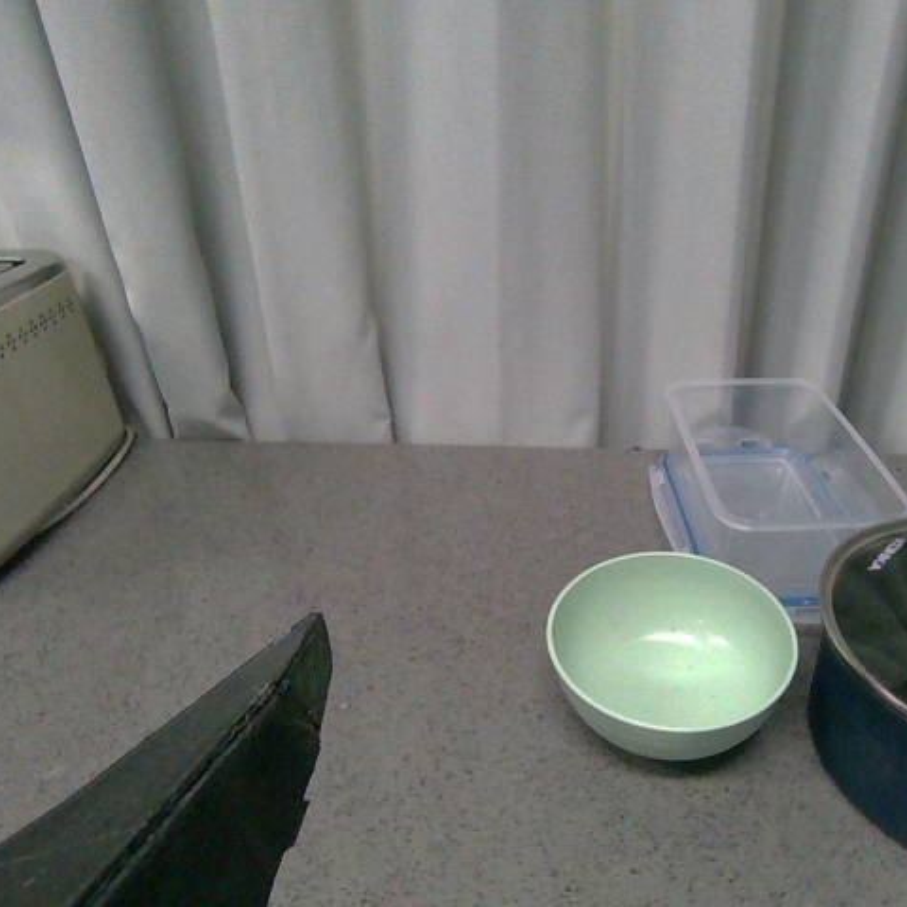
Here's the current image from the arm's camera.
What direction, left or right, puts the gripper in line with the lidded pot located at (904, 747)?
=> right
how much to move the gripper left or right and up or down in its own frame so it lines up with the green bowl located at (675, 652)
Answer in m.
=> 0.060 metres right, 0.264 metres down
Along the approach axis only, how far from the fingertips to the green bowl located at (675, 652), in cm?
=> 26.7 centimetres
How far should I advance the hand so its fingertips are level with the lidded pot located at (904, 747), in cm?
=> 15.3 centimetres
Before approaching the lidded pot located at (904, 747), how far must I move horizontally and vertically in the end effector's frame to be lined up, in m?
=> 0.146 metres right, 0.211 metres down
